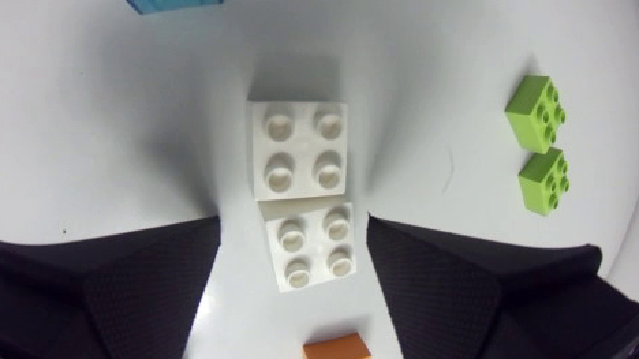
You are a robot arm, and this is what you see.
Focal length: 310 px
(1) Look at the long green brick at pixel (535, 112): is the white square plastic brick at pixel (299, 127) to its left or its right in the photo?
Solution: left
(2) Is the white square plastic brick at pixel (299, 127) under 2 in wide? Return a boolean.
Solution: true
